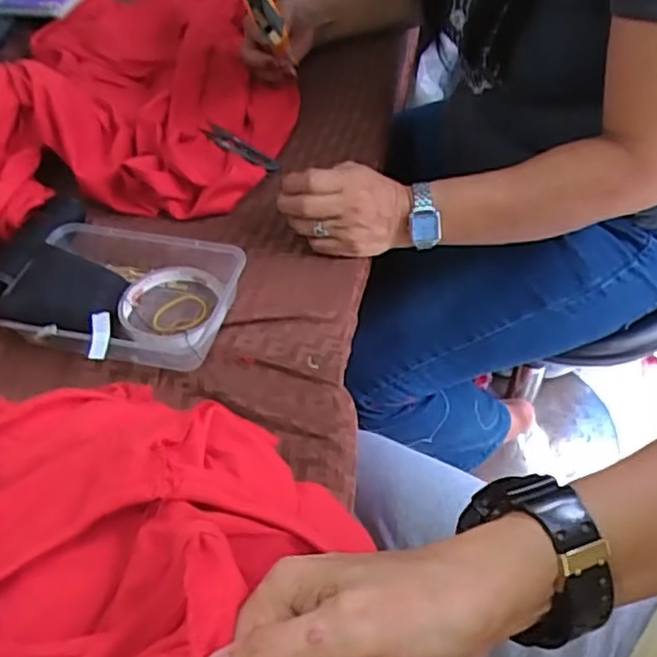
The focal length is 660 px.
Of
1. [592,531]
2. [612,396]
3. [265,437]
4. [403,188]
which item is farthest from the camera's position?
[612,396]

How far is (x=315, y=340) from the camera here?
0.524 m

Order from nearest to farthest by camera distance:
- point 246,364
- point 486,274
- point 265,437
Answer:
point 265,437, point 246,364, point 486,274

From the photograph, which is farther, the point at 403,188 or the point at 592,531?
the point at 403,188

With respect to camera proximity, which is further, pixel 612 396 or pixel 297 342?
pixel 612 396

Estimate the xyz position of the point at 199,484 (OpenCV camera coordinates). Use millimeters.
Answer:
(-67, 81, 341)

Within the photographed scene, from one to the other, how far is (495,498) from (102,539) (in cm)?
19.7

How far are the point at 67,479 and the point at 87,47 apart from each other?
63.3 centimetres

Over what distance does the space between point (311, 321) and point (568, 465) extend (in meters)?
0.776

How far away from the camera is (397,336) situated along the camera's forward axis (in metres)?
0.701

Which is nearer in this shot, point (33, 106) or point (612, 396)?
point (33, 106)

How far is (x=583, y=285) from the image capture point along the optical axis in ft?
2.190

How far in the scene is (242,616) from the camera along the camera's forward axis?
0.259 metres

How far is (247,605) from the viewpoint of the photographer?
261 mm

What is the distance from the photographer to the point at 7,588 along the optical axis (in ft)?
1.046

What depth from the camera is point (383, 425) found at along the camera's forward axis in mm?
764

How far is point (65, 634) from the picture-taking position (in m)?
0.305

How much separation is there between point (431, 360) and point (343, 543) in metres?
0.375

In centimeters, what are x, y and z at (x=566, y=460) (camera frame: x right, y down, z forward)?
(41.2, 22.8, 113.7)

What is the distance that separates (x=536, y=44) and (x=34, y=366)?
1.692 ft

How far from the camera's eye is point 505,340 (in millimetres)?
698

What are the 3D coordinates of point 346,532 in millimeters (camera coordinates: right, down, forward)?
(10, 116, 373)

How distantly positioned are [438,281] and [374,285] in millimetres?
66
